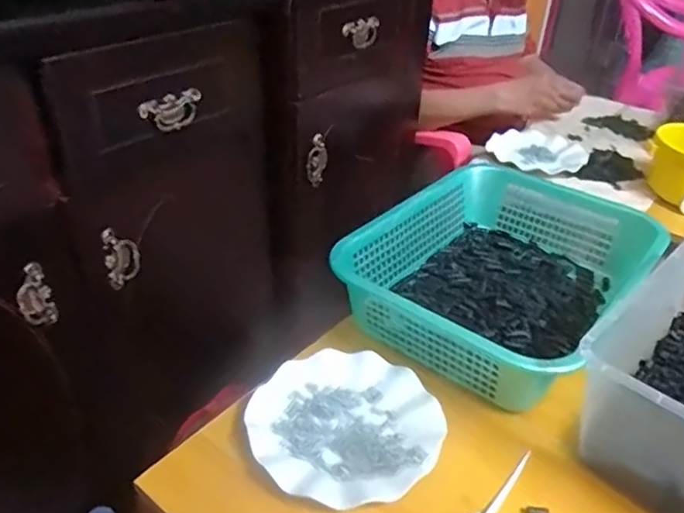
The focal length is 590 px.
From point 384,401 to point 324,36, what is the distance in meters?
0.535

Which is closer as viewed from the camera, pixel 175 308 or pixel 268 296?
pixel 175 308

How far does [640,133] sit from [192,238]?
97.4 cm

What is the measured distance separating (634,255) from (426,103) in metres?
0.549

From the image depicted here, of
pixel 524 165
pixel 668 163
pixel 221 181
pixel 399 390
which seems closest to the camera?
pixel 399 390

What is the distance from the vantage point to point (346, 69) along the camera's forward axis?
3.026 feet

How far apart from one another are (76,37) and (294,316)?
0.598 metres

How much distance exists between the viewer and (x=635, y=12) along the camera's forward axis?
1863mm

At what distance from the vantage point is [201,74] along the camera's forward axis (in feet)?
2.416

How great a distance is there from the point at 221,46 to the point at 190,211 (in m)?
0.233

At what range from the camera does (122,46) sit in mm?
637

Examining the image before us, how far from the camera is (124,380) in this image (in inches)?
35.50

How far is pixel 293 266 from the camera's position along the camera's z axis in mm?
1022

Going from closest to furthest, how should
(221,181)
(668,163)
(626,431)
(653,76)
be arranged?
(626,431) < (221,181) < (668,163) < (653,76)

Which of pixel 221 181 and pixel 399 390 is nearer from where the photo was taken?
pixel 399 390

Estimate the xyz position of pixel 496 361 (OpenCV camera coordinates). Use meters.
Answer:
(0.151, 0.102, 0.573)

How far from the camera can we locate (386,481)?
527mm

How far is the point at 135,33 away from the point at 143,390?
54.7 centimetres

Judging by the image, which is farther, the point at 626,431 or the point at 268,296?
the point at 268,296

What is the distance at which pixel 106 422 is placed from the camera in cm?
90.4

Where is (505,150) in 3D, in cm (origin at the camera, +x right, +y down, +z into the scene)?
(32.5, -21.0, 116.2)

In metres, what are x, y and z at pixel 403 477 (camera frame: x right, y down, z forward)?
(0.055, 0.198, 0.529)

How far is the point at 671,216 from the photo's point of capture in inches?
39.07
